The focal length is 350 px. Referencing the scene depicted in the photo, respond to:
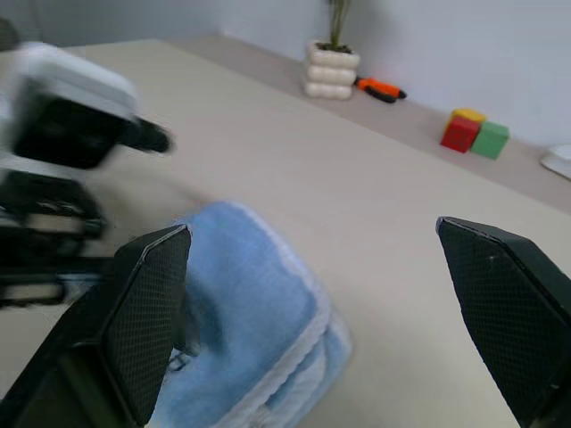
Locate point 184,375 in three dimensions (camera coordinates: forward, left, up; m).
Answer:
(0.187, 0.053, -0.087)

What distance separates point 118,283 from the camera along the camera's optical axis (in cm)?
6.5

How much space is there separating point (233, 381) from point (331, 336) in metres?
0.07

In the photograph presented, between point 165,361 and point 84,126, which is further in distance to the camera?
point 84,126

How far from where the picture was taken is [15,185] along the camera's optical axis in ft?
0.50

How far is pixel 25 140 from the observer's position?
0.15 metres

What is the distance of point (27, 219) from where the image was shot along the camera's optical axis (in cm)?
14.9

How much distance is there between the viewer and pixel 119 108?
0.15m

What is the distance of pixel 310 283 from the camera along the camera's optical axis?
8.62 inches

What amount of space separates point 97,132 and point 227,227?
10.8 cm

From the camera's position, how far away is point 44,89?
134 mm

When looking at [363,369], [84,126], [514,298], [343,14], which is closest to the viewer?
[514,298]

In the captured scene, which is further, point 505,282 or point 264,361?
point 264,361

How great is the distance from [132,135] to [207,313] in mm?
108

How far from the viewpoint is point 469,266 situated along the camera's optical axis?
0.278 feet

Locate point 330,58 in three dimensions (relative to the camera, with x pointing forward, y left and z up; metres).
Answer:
(0.593, -0.080, 0.263)

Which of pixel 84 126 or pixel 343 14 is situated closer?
pixel 84 126

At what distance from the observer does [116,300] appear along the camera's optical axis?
6.2 centimetres

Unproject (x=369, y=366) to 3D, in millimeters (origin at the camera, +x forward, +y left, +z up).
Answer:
(221, -55, -97)

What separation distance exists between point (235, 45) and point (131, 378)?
89.4 cm

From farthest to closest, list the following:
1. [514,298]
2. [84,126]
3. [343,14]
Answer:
[343,14], [84,126], [514,298]

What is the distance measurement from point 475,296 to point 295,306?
0.14 meters

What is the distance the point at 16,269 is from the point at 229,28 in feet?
2.83
